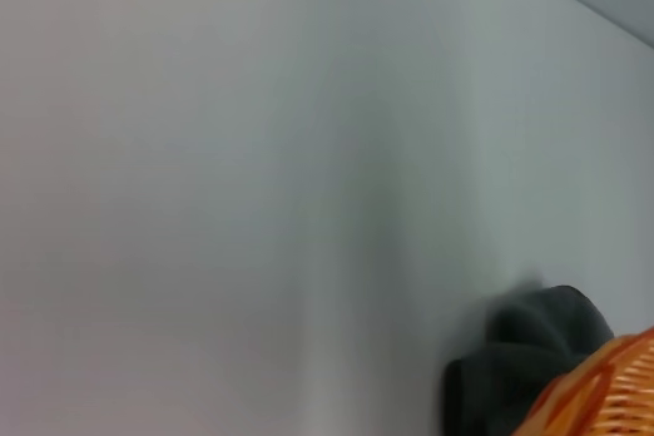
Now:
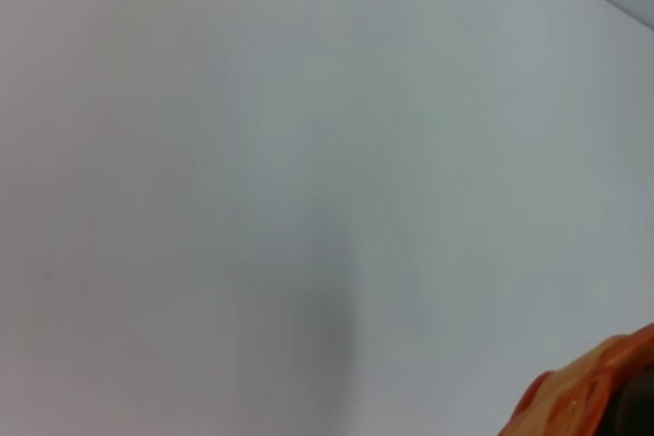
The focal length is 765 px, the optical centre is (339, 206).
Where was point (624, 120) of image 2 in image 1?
[597, 121]
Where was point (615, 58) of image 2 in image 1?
[588, 59]
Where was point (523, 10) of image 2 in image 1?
[494, 12]
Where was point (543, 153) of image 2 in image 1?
[515, 154]
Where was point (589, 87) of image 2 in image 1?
[562, 88]
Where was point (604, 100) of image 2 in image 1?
[577, 101]
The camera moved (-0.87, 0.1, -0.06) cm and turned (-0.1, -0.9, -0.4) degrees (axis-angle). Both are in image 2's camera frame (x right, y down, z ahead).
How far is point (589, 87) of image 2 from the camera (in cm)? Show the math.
Same point in image 1: (562, 88)
Lens distortion: small
With the camera's turn undone = (562, 88) rotated by (0.1, 0.9, 0.4) degrees = (576, 88)
Parallax in x = 576 - 589 = -13 px
Pixels from centre = 576 - 339 = 237 px
Depth = (focal length * move right - pixels from centre * move ahead) / parallax = (765 * (-0.87) - 237 * (-0.06)) / (-13) = (-665.55 - (-14.22)) / (-13) = -651.33 / (-13) = 50.1 cm
